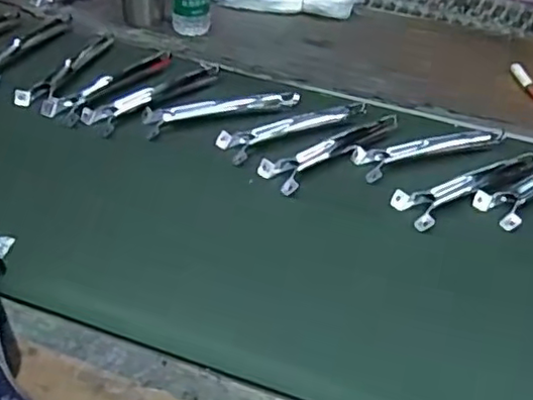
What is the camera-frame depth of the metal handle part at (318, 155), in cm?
82.9
